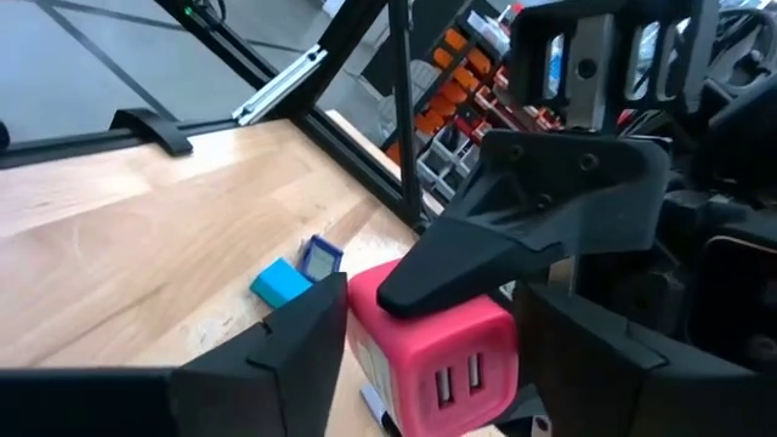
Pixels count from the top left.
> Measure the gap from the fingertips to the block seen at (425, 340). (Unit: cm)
The gap is 2.4 centimeters.
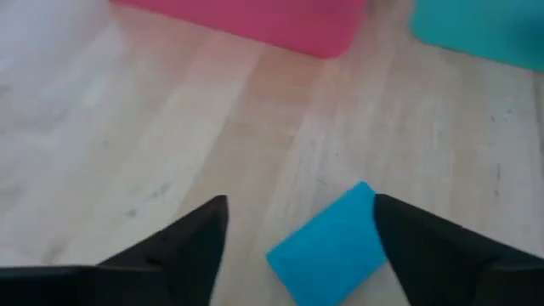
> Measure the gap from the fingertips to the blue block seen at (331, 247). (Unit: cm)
The gap is 3.9 centimeters.
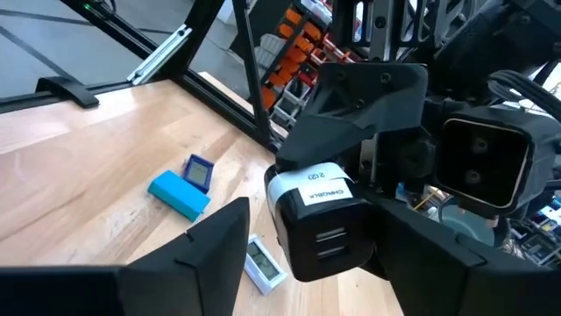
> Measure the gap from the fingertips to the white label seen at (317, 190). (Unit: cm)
The gap is 1.3 centimeters.
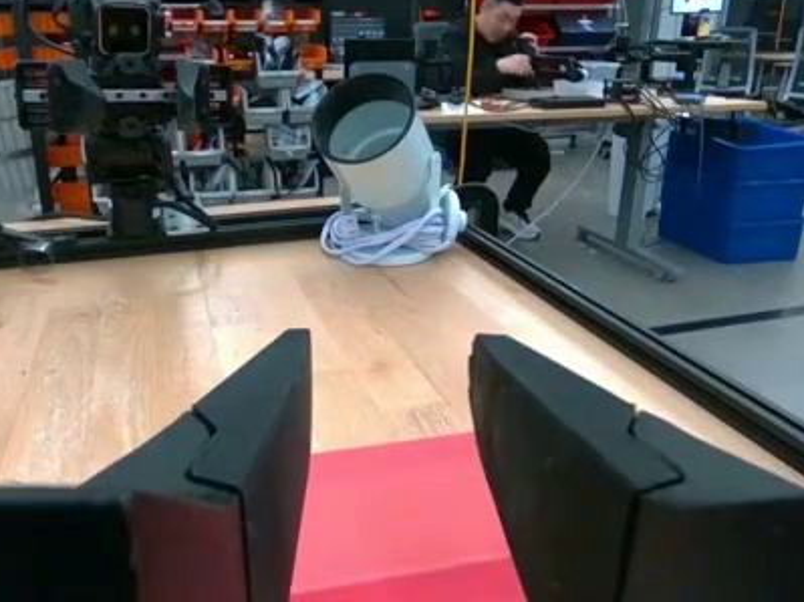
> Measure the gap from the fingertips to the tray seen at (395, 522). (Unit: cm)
The gap is 26.0 centimeters.
